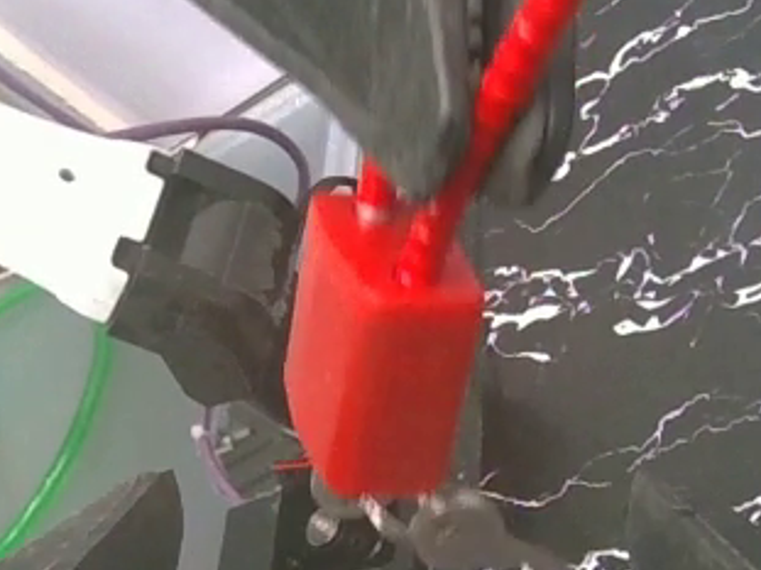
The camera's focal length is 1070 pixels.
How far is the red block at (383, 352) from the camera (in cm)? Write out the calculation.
True size ~ 3.6 cm
Opposite edges: (363, 495), (401, 224)
Apparent size = sqrt((401 - 363)**2 + (495 - 224)**2) = 274 px
Depth = focal length * true size / apparent size = 1070 * 3.6 / 274 = 14.1 cm
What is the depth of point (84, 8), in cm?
73.0
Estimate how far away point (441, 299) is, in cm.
12.9
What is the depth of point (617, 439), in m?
0.423
